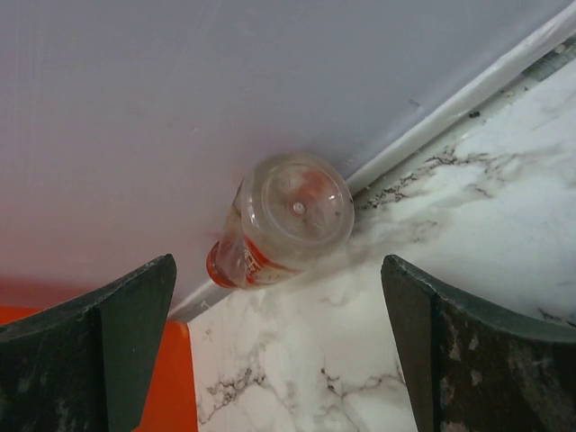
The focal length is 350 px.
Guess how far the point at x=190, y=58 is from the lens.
Roughly 5.6 inches from the viewpoint.
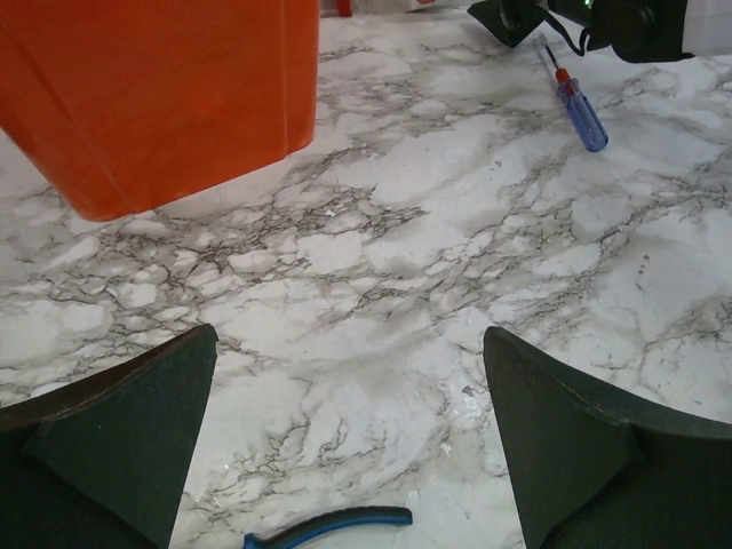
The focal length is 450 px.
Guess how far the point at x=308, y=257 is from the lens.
Roughly 15.2 inches from the viewpoint.
